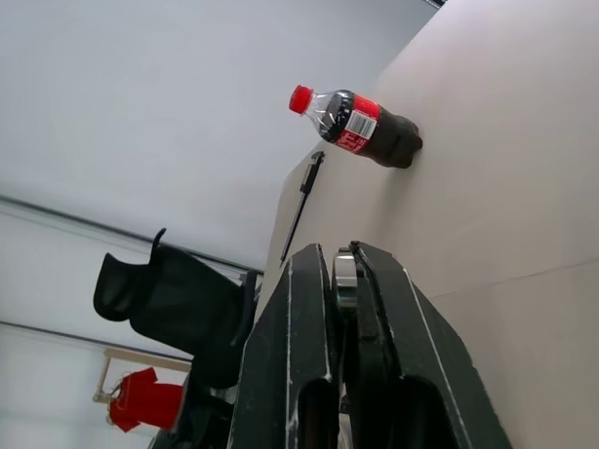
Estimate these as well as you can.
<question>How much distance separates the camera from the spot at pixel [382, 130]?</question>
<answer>40.9 cm</answer>
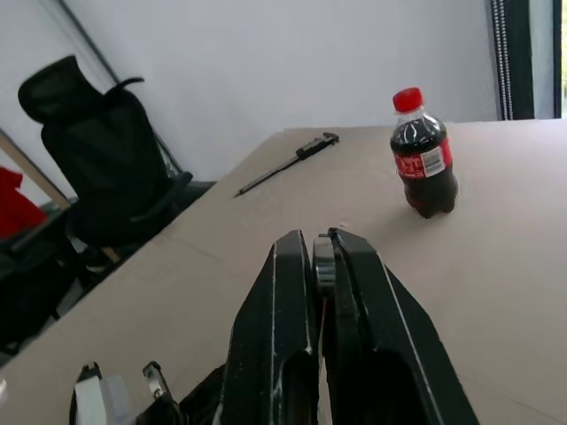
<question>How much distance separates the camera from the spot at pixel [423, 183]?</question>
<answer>38.0 cm</answer>
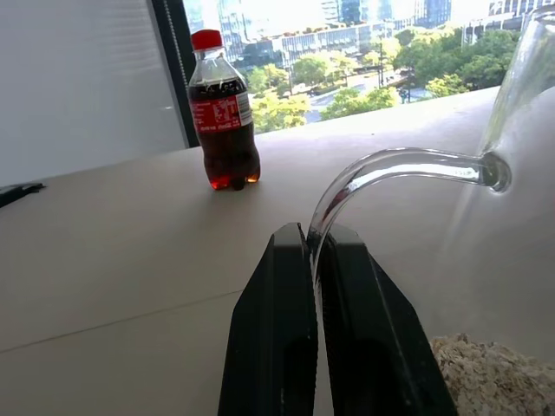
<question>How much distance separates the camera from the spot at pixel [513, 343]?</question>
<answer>14.2 cm</answer>
